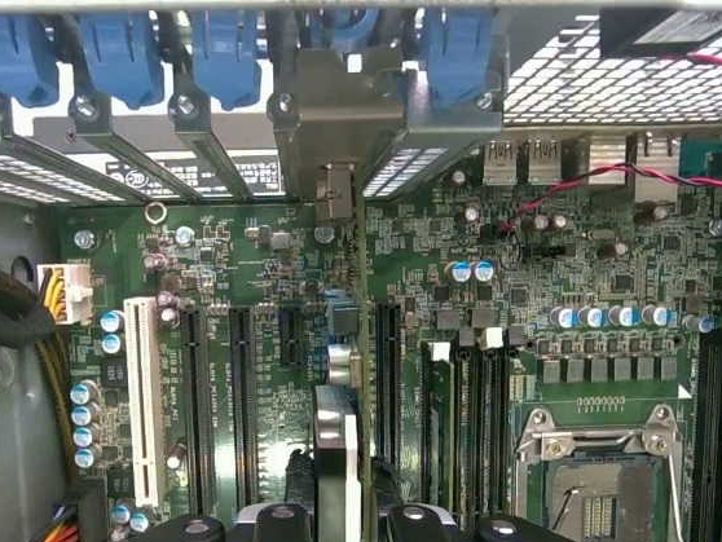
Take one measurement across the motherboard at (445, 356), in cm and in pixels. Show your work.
True span: about 26.5 cm
Edge pixels: (92, 323), (696, 380)
Span in the image = sqrt((696 - 92)^2 + (380 - 323)^2) = 607 px
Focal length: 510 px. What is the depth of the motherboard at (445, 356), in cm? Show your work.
Depth = focal length * true span / span in the image = 510 * 26.5 / 607 = 22.3 cm
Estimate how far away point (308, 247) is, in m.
0.214
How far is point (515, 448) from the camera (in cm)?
22.3
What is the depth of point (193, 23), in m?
0.086
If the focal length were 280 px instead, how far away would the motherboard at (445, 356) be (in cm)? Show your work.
Depth = focal length * true span / span in the image = 280 * 26.5 / 607 = 12.2 cm
